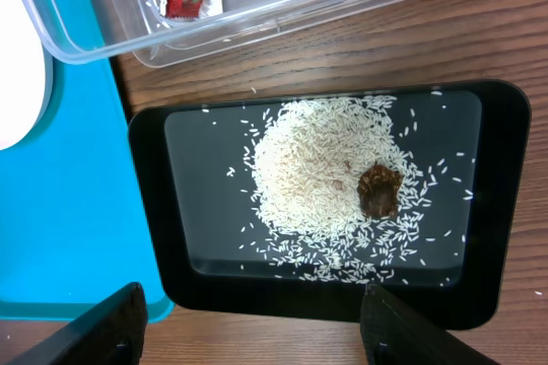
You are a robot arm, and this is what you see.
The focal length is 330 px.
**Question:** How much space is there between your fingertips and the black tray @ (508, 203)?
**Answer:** About 20.7 centimetres straight-line.

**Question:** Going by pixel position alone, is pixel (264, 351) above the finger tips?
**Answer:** No.

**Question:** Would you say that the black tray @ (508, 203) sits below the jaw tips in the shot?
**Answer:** No.

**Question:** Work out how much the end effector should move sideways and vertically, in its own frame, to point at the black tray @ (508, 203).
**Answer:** Move the gripper 16.7 centimetres right and 3.1 centimetres down.

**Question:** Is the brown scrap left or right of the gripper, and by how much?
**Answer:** Close to 9.5 centimetres right.

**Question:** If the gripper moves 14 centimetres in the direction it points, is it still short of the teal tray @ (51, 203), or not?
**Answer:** Yes

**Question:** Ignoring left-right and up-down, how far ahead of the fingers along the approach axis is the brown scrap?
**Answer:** Approx. 15.1 centimetres.

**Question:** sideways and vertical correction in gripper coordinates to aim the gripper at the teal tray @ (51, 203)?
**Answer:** The alignment correction needed for the teal tray @ (51, 203) in the end effector's frame is 21.5 centimetres left and 9.5 centimetres down.

